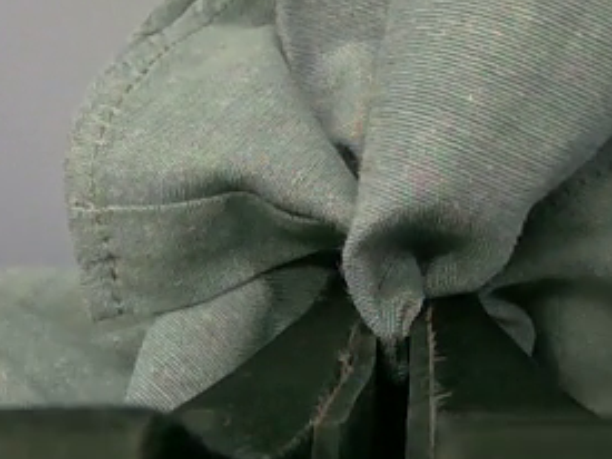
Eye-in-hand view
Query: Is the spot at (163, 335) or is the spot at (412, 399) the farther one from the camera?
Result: the spot at (163, 335)
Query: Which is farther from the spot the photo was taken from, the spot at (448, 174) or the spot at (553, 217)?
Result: the spot at (553, 217)
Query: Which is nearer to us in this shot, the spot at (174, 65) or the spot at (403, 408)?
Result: the spot at (403, 408)
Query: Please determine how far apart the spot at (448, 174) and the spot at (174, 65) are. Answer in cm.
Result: approx. 5.9 cm
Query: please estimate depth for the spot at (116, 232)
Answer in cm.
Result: approx. 13.5 cm
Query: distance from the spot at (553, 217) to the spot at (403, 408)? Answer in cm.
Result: approx. 5.5 cm
